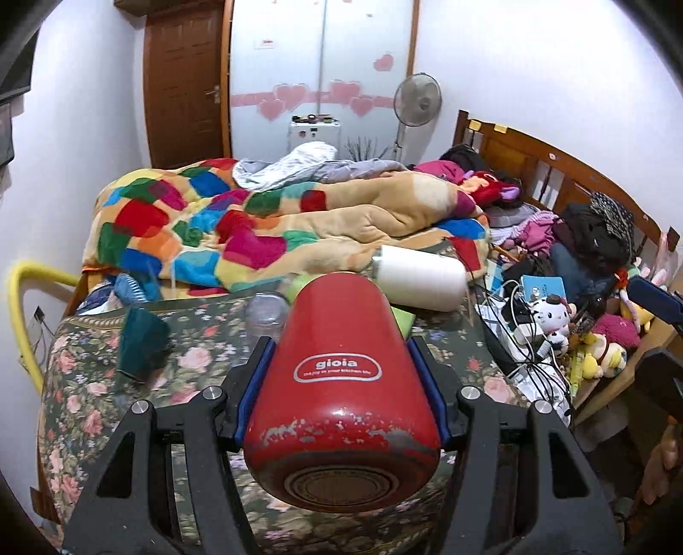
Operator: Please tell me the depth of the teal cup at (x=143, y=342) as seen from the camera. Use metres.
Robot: Somewhere near 0.251m.
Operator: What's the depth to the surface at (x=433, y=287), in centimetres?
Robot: About 34.7cm.
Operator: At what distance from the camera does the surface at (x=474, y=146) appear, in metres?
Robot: I'd estimate 1.348m.
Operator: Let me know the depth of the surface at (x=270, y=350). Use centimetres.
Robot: It's about 10.3cm away.
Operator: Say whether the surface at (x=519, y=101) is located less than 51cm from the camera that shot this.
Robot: No
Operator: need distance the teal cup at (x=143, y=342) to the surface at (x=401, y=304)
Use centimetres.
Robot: Around 35.9cm, point to point.
